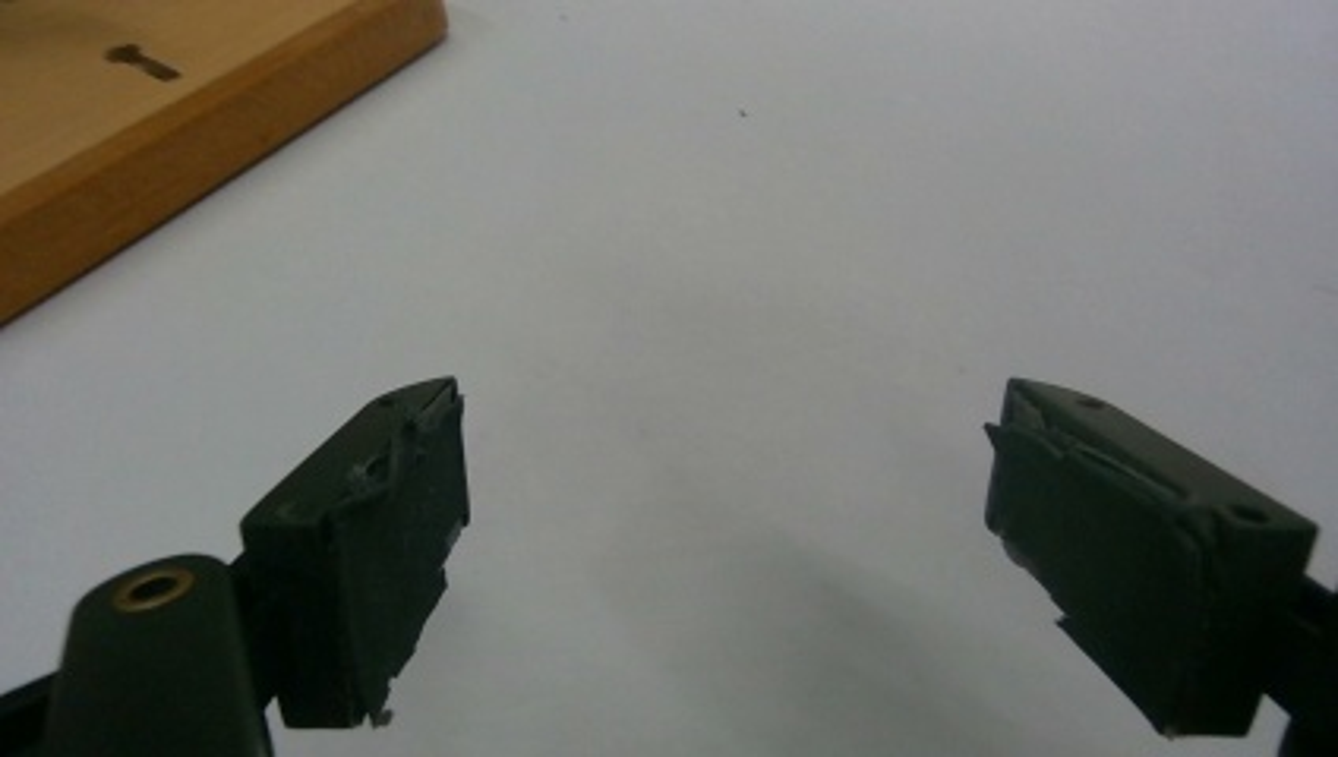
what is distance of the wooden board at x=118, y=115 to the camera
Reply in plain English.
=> 0.176 m, roughly.
